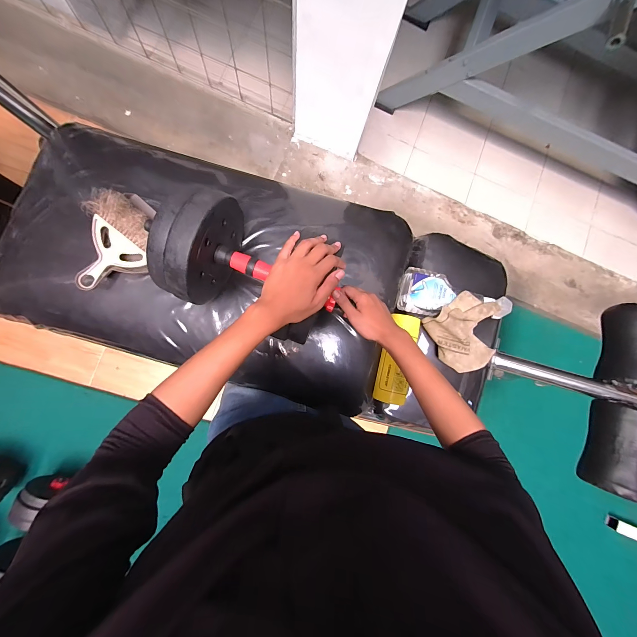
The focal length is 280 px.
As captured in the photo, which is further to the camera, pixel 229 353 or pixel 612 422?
pixel 612 422

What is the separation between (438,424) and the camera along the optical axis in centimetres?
37.7

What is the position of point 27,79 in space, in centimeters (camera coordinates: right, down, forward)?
(-123.1, -101.1, 119.7)

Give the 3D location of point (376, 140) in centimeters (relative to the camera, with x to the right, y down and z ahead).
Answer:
(32.5, -99.2, 157.4)

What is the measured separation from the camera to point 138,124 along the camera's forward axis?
1.18 metres

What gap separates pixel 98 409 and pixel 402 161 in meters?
1.89

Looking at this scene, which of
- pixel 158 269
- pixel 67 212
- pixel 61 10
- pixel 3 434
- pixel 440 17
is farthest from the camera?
pixel 440 17

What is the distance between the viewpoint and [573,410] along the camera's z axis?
4.178 ft

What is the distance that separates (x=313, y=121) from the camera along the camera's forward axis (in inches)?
44.39

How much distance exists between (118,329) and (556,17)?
1.75 meters

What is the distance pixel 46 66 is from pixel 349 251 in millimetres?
1516

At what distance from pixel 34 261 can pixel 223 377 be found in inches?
21.00

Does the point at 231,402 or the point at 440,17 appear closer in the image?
the point at 231,402

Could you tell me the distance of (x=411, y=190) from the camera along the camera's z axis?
1272 millimetres

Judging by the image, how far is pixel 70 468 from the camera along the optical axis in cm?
103.1

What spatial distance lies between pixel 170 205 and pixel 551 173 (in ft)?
6.84

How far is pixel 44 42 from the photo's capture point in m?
1.14

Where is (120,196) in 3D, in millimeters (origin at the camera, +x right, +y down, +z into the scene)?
(-368, -227, 525)

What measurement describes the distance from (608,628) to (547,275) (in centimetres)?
184.7

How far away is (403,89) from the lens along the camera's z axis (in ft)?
4.79

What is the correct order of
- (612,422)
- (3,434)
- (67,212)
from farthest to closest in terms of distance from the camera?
(3,434) > (612,422) > (67,212)

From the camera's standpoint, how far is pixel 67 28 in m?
1.11

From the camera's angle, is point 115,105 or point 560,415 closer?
point 115,105
